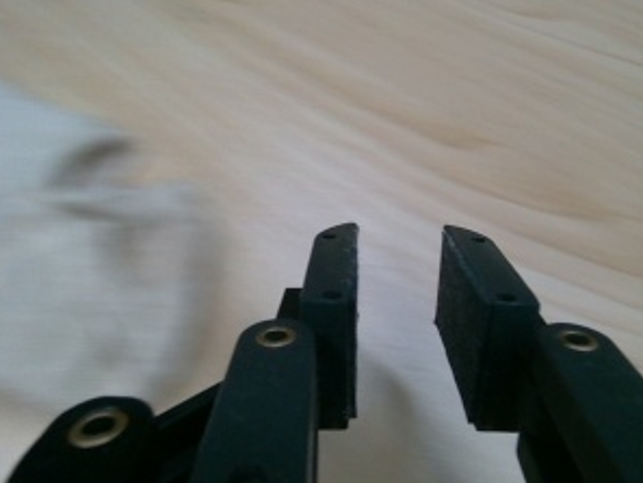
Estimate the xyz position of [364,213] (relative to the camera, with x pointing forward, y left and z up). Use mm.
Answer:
(155, -15, 9)

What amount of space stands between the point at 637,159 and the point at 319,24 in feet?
0.468

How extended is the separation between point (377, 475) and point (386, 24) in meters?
0.183

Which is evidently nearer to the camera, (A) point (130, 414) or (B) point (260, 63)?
(A) point (130, 414)

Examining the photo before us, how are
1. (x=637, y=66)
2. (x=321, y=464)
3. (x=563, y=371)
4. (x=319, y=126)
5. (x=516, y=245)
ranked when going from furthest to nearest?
1. (x=637, y=66)
2. (x=319, y=126)
3. (x=516, y=245)
4. (x=321, y=464)
5. (x=563, y=371)

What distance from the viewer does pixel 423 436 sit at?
118mm

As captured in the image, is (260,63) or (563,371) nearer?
(563,371)

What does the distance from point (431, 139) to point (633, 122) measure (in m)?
0.085

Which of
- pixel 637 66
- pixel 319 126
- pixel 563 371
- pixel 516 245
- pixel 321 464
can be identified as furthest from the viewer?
pixel 637 66

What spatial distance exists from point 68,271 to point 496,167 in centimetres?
14.2

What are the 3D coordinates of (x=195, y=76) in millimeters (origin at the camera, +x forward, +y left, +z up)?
(190, 49, 65)

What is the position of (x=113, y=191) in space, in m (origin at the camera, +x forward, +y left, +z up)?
(0.159, 0.067, 0.016)

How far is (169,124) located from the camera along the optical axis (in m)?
0.176

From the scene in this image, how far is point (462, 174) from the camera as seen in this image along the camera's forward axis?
0.538 ft

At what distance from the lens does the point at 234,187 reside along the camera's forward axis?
0.528ft

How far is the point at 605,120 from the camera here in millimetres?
180

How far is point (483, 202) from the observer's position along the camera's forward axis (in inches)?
6.18

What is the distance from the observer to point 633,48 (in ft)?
0.672

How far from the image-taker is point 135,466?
5.3cm

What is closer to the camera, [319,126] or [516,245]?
[516,245]

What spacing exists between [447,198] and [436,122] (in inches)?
1.43

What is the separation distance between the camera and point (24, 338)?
0.130 meters

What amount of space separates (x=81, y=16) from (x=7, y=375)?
6.22 inches
